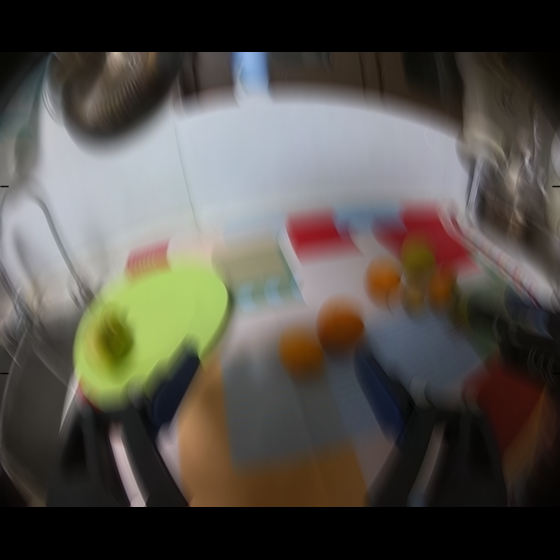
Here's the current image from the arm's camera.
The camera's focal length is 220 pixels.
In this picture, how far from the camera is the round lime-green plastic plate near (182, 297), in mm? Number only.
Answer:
246
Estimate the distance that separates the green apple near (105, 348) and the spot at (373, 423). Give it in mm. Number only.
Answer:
240
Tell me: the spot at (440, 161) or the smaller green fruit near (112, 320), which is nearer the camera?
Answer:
smaller green fruit near (112, 320)
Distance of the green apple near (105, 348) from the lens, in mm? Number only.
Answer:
150
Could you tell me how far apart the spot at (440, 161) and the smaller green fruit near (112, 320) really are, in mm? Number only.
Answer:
689
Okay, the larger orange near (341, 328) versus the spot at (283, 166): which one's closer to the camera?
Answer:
larger orange near (341, 328)
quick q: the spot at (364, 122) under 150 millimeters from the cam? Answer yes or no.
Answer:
No.
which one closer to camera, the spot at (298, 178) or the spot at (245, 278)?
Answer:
spot at (245, 278)
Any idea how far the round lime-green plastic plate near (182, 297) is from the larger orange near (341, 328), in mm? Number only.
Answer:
188
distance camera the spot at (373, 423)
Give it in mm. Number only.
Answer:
126
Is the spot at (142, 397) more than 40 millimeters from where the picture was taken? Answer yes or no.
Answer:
Yes.
